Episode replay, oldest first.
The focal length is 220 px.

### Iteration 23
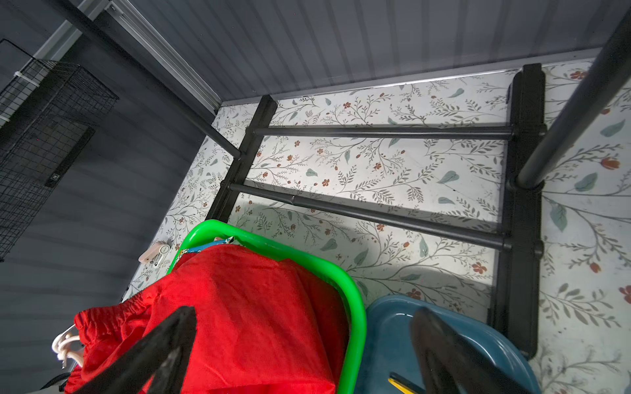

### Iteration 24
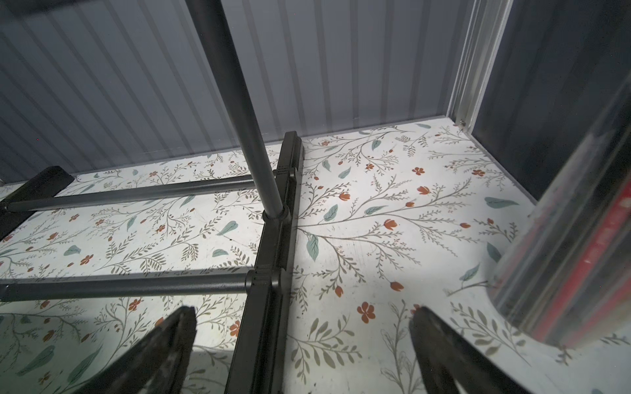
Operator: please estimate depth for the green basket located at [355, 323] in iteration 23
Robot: The distance from the camera to the green basket located at [355, 323] in iteration 23 is 0.250 m.
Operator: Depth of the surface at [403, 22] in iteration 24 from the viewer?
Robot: In camera coordinates, the surface at [403, 22] in iteration 24 has a depth of 0.361 m.
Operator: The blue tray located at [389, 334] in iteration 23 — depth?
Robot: Along the camera's viewing axis, the blue tray located at [389, 334] in iteration 23 is 0.307 m out.
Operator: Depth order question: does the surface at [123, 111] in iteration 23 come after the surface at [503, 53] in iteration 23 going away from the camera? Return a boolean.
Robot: True
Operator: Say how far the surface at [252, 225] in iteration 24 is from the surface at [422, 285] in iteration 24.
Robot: A string stretched from the surface at [252, 225] in iteration 24 to the surface at [422, 285] in iteration 24 would measure 0.216 m.
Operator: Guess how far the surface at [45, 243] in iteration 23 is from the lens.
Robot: Along the camera's viewing axis, the surface at [45, 243] in iteration 23 is 0.534 m out.
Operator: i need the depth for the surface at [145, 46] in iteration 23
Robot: Along the camera's viewing axis, the surface at [145, 46] in iteration 23 is 0.651 m out.
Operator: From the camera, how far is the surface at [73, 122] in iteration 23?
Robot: In camera coordinates, the surface at [73, 122] in iteration 23 has a depth of 0.473 m.
